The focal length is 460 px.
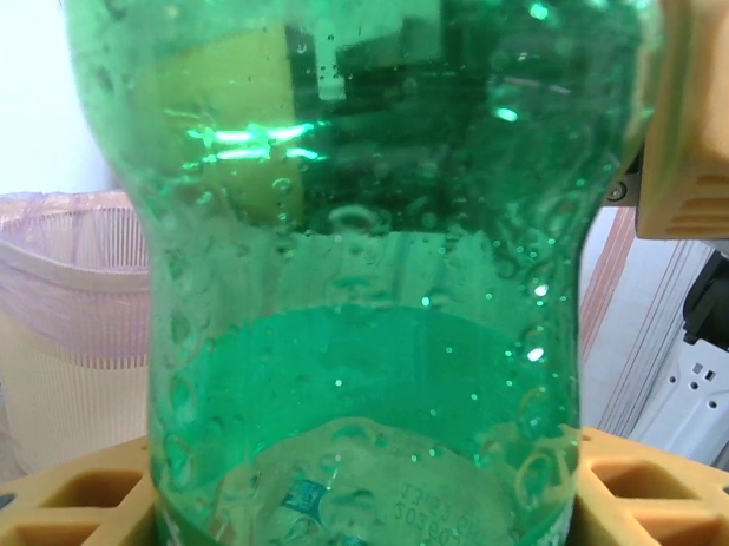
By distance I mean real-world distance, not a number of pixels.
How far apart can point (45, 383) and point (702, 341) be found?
0.621m

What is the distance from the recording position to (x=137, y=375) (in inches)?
16.55

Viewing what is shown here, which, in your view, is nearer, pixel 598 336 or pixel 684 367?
pixel 684 367

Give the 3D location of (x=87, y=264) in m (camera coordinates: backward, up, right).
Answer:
(-0.588, 0.011, -0.360)

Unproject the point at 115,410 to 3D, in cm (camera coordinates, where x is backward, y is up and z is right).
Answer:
(-43.3, -13.2, -23.8)

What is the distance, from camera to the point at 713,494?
6.2 centimetres

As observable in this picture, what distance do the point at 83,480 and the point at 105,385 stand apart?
1.333 feet

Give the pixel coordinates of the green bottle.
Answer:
[361,343]

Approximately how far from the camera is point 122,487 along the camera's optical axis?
0.230 ft

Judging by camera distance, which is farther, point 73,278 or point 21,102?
point 21,102

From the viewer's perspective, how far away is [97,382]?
41.7cm

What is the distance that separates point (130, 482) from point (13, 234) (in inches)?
21.52

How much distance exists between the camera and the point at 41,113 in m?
0.659

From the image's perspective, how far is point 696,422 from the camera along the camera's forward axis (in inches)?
16.42

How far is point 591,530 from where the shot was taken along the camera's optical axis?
0.061m

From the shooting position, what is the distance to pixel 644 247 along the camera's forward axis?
0.655 meters

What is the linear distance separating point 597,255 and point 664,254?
0.087 m

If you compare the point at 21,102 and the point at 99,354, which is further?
the point at 21,102
